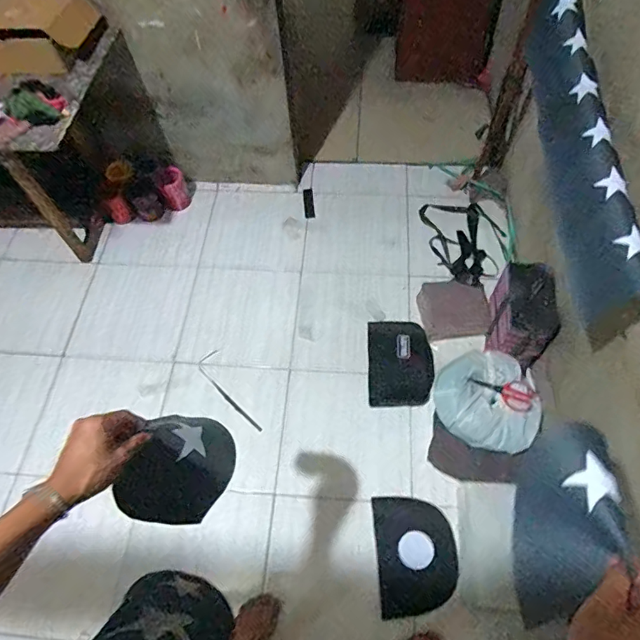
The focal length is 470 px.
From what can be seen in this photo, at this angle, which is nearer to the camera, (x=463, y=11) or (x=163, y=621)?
(x=163, y=621)

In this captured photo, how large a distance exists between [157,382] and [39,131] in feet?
2.77

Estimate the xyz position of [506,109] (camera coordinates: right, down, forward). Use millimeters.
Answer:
(725, -819, 1840)

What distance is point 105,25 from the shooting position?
59.32 inches

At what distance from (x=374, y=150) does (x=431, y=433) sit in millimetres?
1335

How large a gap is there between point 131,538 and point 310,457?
22.24 inches

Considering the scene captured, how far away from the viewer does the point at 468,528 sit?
4.398 ft

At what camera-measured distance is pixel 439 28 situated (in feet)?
7.28

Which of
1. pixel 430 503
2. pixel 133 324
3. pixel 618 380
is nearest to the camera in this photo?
pixel 618 380

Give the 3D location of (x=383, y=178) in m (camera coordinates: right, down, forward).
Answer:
(0.285, -0.630, 2.109)

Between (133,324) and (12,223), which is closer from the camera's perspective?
(133,324)

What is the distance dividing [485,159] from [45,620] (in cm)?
212.3

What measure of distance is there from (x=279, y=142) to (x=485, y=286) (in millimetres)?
1007

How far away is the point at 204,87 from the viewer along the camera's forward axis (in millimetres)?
1798

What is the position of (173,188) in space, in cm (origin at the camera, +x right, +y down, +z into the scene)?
(-63.9, -57.3, 205.5)

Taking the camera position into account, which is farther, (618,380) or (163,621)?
(618,380)

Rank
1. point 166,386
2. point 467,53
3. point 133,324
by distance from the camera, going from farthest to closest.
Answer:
point 467,53 → point 133,324 → point 166,386

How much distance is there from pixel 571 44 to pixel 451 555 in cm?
135.8

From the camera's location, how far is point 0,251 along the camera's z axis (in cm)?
198.6

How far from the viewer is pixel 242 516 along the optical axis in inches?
55.85

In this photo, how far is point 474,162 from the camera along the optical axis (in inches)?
80.76

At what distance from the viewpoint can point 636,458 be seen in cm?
101.6

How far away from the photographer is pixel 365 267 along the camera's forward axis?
6.257 ft
